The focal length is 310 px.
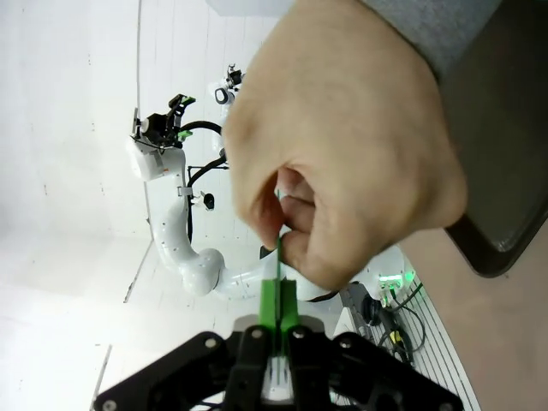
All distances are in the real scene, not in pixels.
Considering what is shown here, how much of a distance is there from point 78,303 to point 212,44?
3.028 metres

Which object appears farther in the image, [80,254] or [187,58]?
[80,254]

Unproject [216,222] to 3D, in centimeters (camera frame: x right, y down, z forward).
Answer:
(-70.2, 12.1, 371.1)

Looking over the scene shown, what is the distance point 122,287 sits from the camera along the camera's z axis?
10.087 feet

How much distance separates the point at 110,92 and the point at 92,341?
8.353 ft

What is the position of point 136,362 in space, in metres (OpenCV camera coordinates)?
(-1.233, 1.352, 2.343)

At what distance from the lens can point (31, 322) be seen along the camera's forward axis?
92.93 inches

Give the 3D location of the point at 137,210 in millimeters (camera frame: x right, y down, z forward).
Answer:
(-1705, -26, 3592)

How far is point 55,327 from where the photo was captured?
7.898 ft

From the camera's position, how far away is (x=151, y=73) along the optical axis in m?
2.733

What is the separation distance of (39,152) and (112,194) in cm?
117.4

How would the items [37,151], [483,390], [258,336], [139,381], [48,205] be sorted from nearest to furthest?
1. [139,381]
2. [258,336]
3. [483,390]
4. [37,151]
5. [48,205]

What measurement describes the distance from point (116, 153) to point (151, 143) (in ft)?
9.287

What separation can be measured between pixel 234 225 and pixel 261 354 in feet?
12.086

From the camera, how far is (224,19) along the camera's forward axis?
2.530 meters

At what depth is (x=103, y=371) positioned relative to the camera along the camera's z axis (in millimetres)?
2178

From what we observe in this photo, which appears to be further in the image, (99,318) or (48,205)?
(48,205)

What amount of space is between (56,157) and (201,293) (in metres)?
3.403

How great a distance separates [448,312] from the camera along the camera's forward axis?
0.512 m

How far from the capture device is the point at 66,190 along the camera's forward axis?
131.75 inches

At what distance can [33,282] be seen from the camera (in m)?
2.810

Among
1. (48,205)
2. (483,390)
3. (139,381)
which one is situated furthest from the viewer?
(48,205)

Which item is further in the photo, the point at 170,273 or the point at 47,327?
the point at 170,273
